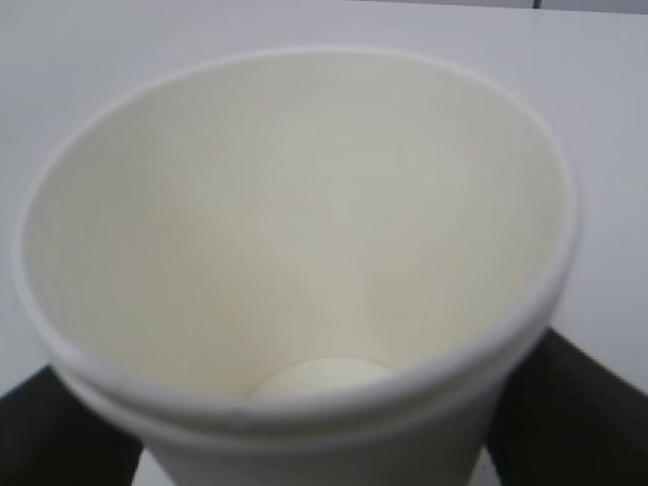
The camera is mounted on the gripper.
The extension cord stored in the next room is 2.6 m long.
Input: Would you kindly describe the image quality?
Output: Soft and slightly blurry.
Input: Give me the depth of the surface at x=309, y=5. I need it in m.
Output: 0.356 meters
Input: Compute the norm of the vector from the paper cup located at x=294, y=270 to the surface at x=121, y=50. I need it in m.
Output: 0.249 meters
Input: What is the depth value of the surface at x=121, y=50, in m?
Output: 0.332 meters
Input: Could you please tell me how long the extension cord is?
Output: It is 2.6 m long.
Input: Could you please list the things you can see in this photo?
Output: There is a white cup, dark gripper parts at the lower corners, and a pale surface behind them.
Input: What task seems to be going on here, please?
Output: The gripper seems to be holding or handling an open container.
Input: What's the camera's distance to the paper cup located at x=294, y=270, in m?
Output: 0.138 meters
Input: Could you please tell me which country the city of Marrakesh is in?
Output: Marrakesh is in Morocco.
